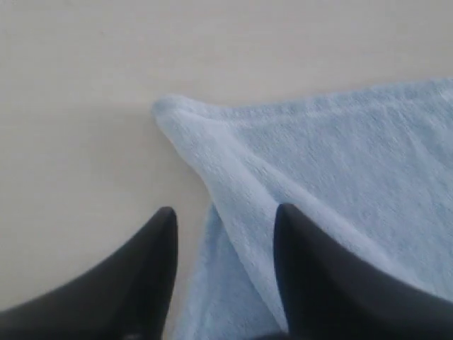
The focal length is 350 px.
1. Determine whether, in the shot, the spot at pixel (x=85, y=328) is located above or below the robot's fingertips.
Below
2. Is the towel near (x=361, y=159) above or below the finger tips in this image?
Above
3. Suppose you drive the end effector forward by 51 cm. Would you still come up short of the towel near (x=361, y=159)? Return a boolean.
False
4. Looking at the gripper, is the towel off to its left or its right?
Right
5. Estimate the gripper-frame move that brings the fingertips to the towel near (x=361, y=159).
Right by 13.2 cm, down by 5.3 cm, forward by 21.8 cm
